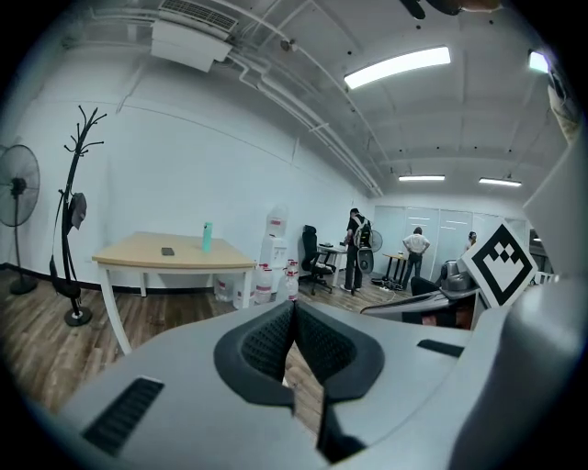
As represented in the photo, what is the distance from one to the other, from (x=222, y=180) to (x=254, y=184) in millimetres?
497

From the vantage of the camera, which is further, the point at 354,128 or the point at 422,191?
the point at 422,191

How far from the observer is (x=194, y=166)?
4.885ft

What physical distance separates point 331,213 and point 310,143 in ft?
5.966

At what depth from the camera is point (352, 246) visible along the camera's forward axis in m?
2.965

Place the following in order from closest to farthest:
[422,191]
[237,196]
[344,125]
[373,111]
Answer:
[237,196] → [373,111] → [344,125] → [422,191]

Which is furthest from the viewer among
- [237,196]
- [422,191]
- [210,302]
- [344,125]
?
[422,191]

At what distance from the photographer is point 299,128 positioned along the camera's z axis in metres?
2.645

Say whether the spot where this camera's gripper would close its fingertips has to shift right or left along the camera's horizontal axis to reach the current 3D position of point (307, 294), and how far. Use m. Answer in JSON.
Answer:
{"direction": "right", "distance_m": 0.213}

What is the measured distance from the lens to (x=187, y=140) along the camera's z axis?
136.1cm

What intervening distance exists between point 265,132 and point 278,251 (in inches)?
81.44

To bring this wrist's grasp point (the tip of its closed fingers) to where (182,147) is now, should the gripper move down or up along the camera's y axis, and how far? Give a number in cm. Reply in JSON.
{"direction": "up", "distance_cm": 114.1}

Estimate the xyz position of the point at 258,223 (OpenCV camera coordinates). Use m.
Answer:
(-0.603, -0.142, 2.252)

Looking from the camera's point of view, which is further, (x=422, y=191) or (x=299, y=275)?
(x=422, y=191)

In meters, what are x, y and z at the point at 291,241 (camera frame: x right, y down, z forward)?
(-0.071, 0.197, 2.795)

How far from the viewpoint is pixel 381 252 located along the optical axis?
498.1 cm

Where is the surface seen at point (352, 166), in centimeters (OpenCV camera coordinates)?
(155.8, -179.4, 345.9)

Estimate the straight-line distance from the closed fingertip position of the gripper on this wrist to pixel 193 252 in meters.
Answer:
1.144

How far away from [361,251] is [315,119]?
107.72 inches

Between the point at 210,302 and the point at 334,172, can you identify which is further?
the point at 334,172

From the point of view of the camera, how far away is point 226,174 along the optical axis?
179.9 cm

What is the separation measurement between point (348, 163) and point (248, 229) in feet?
9.949

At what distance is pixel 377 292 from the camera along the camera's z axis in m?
2.899

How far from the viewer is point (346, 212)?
4276mm

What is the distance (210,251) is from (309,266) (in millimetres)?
2050

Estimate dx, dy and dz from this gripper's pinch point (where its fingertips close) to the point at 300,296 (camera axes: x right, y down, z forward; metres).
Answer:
(0.089, 1.071, 2.172)

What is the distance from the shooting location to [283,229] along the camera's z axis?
7.460 feet
